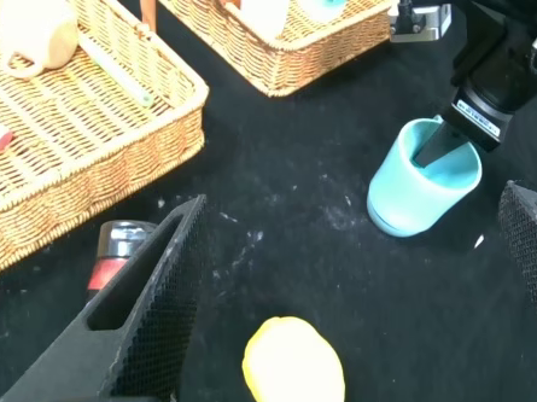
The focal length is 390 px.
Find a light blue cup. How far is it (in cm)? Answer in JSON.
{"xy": [421, 181], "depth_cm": 31.6}
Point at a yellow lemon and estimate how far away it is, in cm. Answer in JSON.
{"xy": [293, 371], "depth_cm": 25.2}
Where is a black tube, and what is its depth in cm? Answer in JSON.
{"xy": [115, 242], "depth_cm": 26.8}
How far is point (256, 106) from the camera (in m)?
0.433
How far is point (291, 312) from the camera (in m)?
0.324
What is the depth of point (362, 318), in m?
0.337
